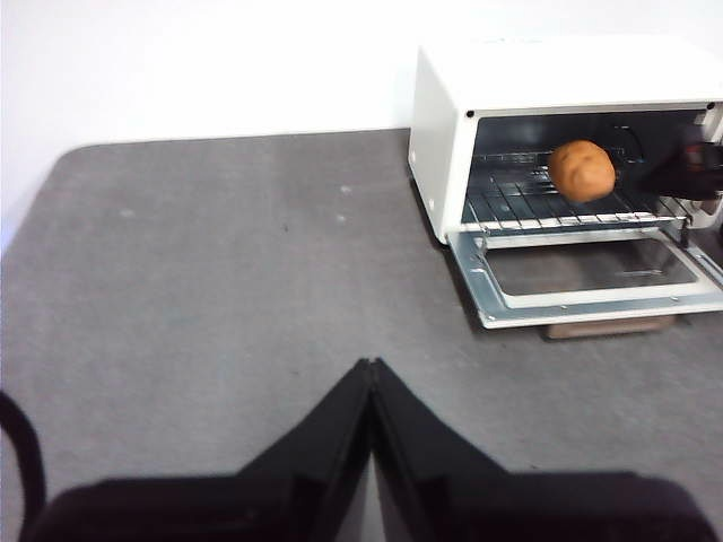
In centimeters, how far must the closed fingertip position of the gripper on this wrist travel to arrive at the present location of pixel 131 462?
39.0

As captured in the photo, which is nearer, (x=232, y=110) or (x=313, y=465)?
(x=313, y=465)

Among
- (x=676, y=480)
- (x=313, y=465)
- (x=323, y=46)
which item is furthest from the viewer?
(x=323, y=46)

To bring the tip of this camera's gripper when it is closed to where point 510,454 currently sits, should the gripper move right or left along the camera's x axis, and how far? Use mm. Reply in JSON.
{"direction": "right", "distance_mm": 121}

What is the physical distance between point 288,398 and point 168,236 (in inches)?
11.87

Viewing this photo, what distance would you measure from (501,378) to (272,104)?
59.0cm

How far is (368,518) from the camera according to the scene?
407 millimetres

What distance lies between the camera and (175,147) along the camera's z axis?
838 millimetres

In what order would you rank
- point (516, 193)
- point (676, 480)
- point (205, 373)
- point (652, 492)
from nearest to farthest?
point (652, 492) → point (676, 480) → point (205, 373) → point (516, 193)

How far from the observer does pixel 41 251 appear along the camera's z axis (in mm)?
630

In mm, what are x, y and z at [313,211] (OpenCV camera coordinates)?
(-79, -83, 711)

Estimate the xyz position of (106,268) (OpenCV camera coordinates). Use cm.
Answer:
(-31.2, -0.4, 61.1)

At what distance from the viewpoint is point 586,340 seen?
547mm

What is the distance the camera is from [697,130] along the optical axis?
563mm

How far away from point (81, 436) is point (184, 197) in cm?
37.6

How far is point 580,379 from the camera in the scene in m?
0.509

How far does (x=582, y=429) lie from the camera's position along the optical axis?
468mm

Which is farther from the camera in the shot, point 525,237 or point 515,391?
point 525,237

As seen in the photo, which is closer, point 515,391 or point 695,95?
point 515,391

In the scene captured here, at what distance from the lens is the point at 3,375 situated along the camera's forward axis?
1.613 feet

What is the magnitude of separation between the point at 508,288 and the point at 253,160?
450mm

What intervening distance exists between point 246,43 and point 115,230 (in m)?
0.347

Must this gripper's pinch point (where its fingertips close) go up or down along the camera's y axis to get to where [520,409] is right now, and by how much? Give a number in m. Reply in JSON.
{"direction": "down", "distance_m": 0.100}

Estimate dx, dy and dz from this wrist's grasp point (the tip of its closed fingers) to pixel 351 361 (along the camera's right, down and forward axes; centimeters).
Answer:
(-1.9, 6.2, 39.5)

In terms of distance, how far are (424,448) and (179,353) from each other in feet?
1.578

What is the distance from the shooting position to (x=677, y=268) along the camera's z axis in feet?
1.943

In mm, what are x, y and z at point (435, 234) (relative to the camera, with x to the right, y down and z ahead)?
(87, -50, 679)
